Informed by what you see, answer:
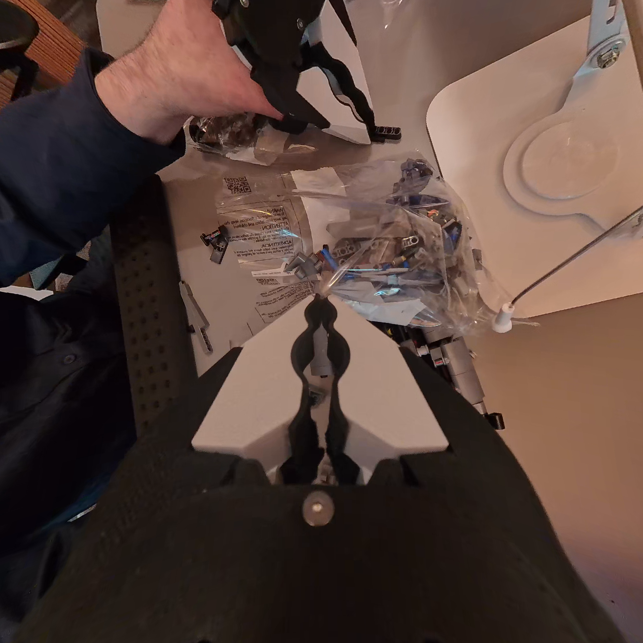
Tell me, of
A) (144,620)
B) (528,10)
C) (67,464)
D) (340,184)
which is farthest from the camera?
(67,464)

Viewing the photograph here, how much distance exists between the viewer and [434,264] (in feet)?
0.513

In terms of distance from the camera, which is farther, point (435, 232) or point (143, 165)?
point (143, 165)

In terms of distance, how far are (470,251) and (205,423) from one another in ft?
0.616

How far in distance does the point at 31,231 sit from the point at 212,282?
0.201 meters

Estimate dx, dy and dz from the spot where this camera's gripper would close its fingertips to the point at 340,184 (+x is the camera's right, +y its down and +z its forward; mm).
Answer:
(11, -68, 11)

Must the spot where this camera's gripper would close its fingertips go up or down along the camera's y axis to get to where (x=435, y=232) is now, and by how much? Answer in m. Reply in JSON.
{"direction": "up", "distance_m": 0.045}

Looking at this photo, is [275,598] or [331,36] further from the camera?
[331,36]

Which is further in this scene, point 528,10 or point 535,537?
point 528,10

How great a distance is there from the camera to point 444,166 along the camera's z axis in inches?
9.92

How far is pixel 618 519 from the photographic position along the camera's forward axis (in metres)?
0.199

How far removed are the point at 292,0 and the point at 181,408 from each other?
0.258 metres

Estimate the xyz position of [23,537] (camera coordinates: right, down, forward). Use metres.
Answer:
(-0.359, 0.260, 0.325)

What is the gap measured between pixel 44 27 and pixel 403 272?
81.8cm

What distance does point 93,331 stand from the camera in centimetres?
40.6

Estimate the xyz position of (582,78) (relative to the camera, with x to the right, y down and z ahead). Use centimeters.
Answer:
(20.9, -19.5, 21.6)

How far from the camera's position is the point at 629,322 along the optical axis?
8.02 inches

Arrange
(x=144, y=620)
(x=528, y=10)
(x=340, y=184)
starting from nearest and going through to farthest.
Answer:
1. (x=144, y=620)
2. (x=340, y=184)
3. (x=528, y=10)

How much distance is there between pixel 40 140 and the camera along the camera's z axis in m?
0.252

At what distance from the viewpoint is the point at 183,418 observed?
0.228 ft

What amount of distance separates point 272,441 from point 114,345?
1.497 ft

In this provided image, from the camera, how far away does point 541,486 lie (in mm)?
215

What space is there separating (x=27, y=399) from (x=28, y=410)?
0.049ft

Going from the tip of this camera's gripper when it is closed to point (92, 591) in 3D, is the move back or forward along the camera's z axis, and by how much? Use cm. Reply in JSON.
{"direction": "back", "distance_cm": 11.2}

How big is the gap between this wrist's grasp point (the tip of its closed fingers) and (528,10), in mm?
329

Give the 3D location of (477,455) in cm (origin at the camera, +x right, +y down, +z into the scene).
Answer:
(3.6, 3.1, 6.2)

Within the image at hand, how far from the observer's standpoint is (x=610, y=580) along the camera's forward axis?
0.651 ft
